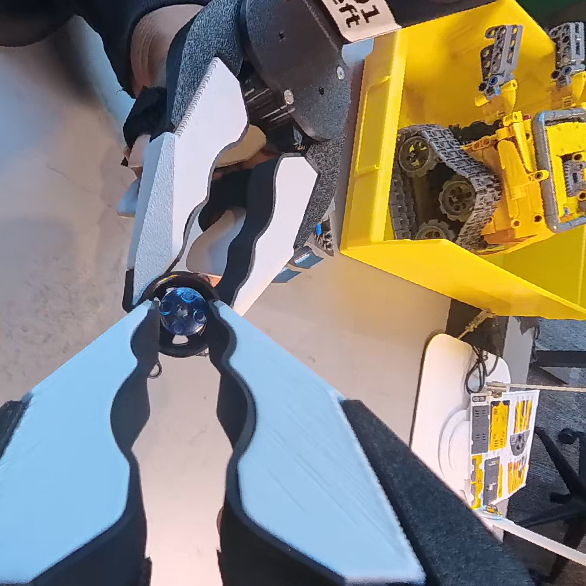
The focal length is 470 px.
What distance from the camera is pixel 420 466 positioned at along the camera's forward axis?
3.30 inches

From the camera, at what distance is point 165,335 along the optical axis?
5.80 inches

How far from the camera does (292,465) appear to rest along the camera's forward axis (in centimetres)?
7.9

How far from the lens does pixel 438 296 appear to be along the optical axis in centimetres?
54.1

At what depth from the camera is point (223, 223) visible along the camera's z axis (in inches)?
9.06

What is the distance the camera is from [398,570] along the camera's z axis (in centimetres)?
6.5

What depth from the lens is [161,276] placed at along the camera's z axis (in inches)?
6.35
